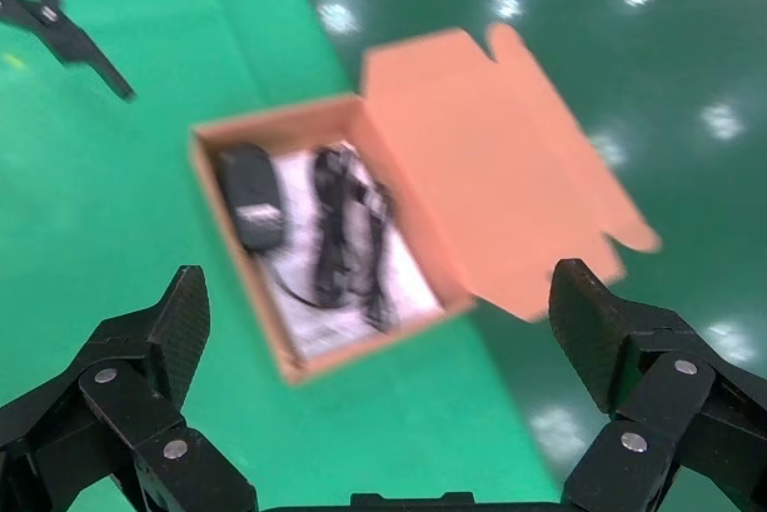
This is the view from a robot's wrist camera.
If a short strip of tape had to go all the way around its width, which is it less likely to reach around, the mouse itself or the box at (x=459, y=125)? The box.
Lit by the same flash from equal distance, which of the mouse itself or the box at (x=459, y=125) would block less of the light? The mouse itself.
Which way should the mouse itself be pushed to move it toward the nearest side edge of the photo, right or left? Left.
